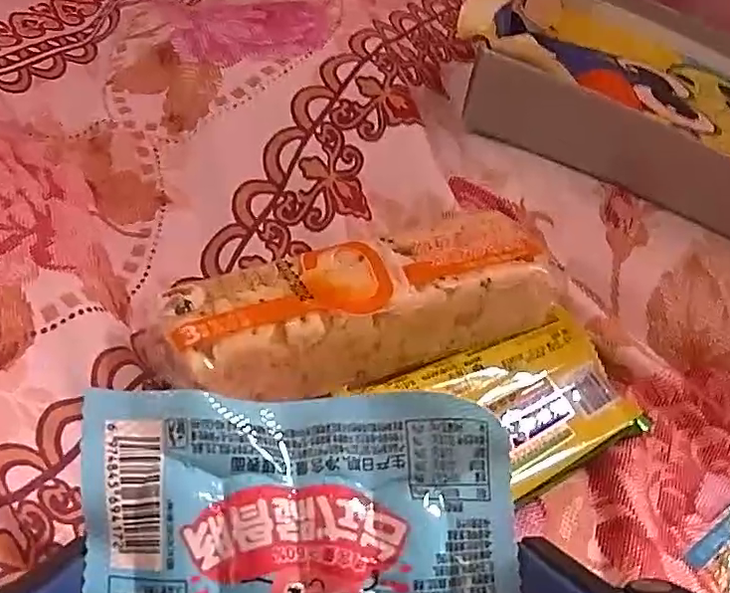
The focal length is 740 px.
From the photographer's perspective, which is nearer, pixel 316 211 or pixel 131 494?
pixel 131 494

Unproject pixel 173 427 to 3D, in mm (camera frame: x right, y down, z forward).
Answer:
(-37, 25, 139)

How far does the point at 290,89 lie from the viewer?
0.295m

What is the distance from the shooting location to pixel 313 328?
0.681 ft

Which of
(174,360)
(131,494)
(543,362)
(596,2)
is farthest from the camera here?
(596,2)

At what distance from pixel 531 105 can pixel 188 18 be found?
0.165 metres

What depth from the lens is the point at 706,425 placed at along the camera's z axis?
269mm

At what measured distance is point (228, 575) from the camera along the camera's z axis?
0.428ft

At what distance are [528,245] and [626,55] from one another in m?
0.280

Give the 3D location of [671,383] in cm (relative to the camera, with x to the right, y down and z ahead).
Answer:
(12.2, 3.2, 27.3)

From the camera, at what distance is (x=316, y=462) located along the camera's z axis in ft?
0.467

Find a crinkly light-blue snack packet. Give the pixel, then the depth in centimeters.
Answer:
[303,527], 13.6 centimeters

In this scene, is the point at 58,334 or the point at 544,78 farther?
the point at 544,78

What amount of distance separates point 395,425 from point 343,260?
89mm

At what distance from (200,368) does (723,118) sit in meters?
0.378

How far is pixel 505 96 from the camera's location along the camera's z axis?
0.976 ft

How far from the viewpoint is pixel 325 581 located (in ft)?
0.438

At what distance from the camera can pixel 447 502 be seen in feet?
0.466
